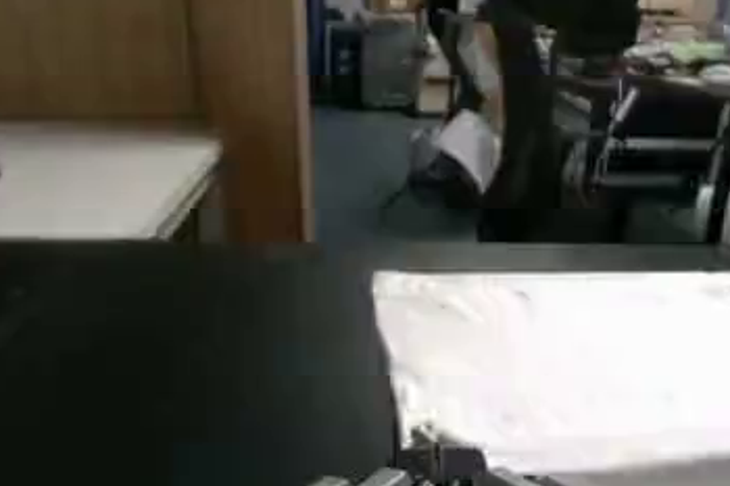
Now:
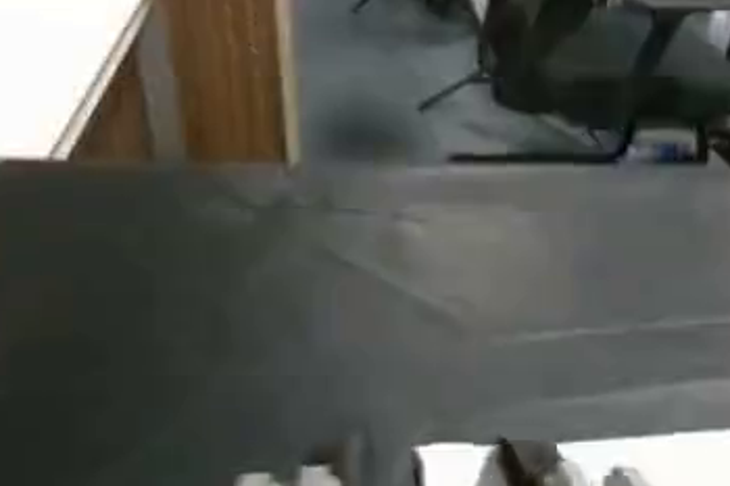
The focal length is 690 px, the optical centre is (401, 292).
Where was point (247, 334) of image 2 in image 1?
[262, 306]
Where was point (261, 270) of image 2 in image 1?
[273, 283]
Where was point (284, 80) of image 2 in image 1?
[308, 233]
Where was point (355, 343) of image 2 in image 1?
[323, 310]
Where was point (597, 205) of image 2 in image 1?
[487, 258]
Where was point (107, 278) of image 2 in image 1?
[184, 285]
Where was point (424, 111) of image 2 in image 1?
hidden
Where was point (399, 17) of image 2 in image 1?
[423, 214]
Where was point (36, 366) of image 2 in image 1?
[144, 316]
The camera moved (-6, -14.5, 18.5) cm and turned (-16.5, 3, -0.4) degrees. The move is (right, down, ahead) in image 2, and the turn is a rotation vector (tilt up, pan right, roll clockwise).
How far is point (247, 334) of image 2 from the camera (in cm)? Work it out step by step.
Match in image 1: (262, 306)
Lens distortion: small
Without the rotation = (262, 306) rotated by (16.5, -3, 0.4) degrees = (218, 100)
Disparity in y = 100 − 334 = -234 px
Pixels from centre = 100 − 292 = -192 px
Depth = (focal length × move down − pixels from centre × move ahead) / disparity = (690 × (-14.5) − (-192) × 18.5) / (-234) = (-10005 − (-3552)) / (-234) = -6453 / (-234) = 27.6 cm
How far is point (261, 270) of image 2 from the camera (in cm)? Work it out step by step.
Match in image 1: (273, 283)
Lens distortion: small
Without the rotation = (273, 283) rotated by (16.5, -3, 0.4) degrees = (229, 75)
Disparity in y = 75 − 270 = -195 px
Pixels from centre = 75 − 292 = -217 px
Depth = (focal length × move down − pixels from centre × move ahead) / disparity = (690 × (-14.5) − (-217) × 18.5) / (-195) = (-10005 − (-4014.5)) / (-195) = -5990.5 / (-195) = 30.7 cm
